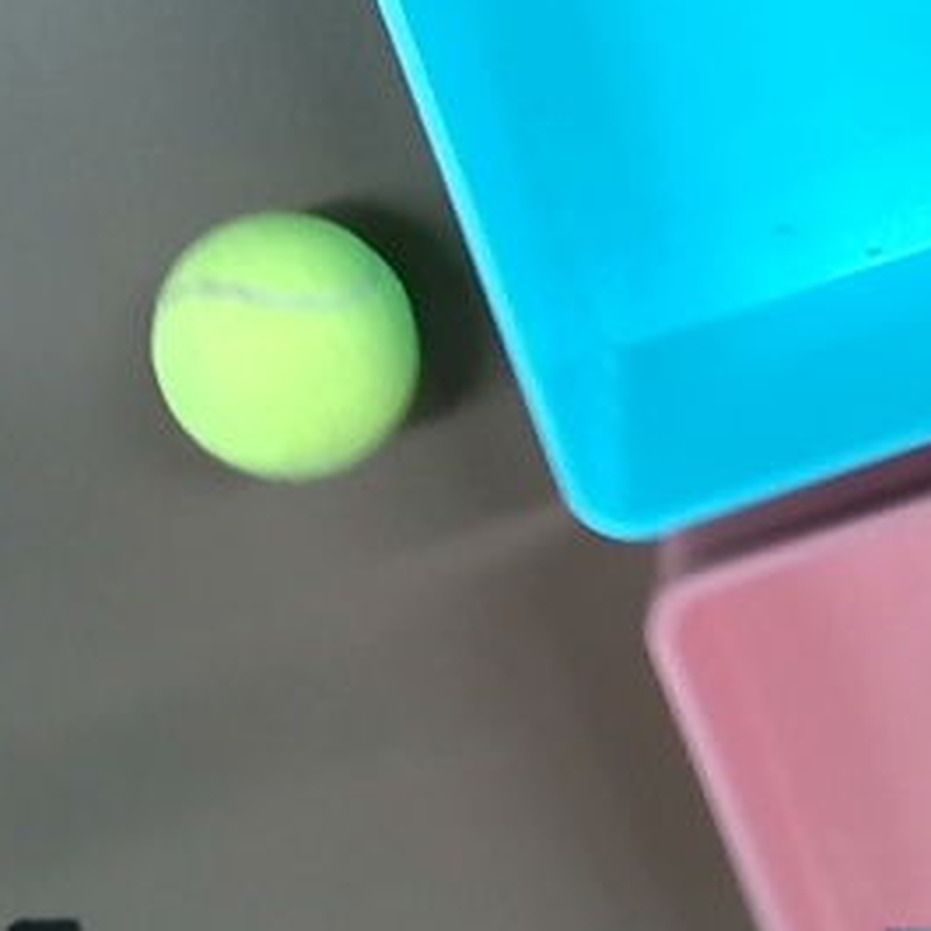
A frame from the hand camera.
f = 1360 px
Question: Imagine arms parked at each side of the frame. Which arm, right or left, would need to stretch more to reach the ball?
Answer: Right

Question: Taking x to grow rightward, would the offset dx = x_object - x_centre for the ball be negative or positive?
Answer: Negative

